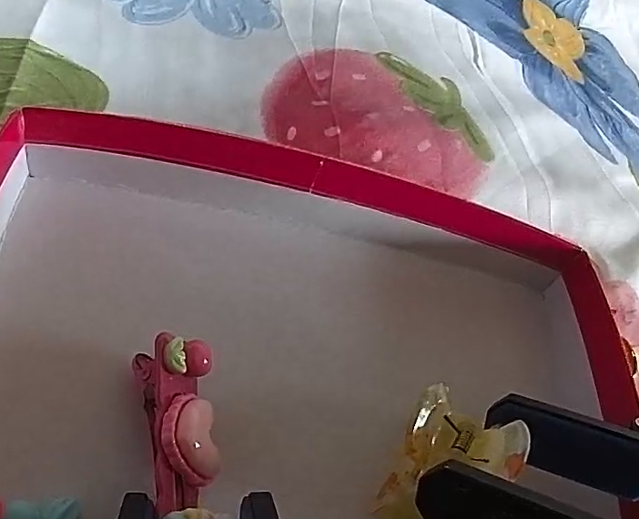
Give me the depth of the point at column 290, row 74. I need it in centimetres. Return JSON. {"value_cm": 25.3}
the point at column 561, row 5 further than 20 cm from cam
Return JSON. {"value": true}
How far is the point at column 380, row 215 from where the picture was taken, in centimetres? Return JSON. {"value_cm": 19.7}
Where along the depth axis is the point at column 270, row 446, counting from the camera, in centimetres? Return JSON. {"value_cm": 13.9}
